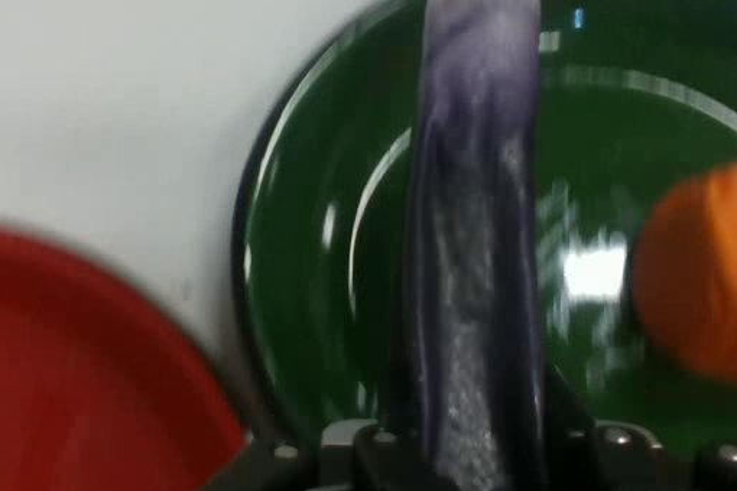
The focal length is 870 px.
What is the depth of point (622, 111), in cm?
30.8
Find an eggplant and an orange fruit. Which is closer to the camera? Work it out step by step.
Eggplant: pixel (479, 240), depth ~ 17.1 cm
Orange fruit: pixel (711, 270), depth ~ 24.0 cm
Depths: 17.1 < 24.0
Closer: eggplant
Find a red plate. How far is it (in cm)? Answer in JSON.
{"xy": [2, 412], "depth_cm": 28.2}
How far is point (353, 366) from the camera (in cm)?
28.0
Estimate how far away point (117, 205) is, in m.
0.310
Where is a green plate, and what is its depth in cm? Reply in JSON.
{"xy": [321, 256], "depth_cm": 28.8}
